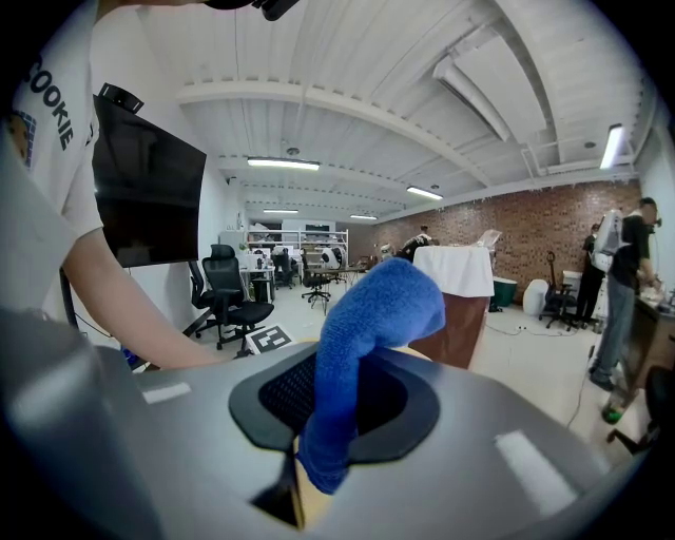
Which sits closer to the camera, the spot at [418, 150] or the spot at [384, 164], in this frame?
the spot at [418, 150]
Tell me which of the spot at [269, 151] and the spot at [218, 224] is more distant from the lens.
the spot at [218, 224]
Is the spot at [314, 212] farther from the camera than the spot at [289, 322]?
yes
camera to the spot at [330, 199] distance pls
4.36 meters
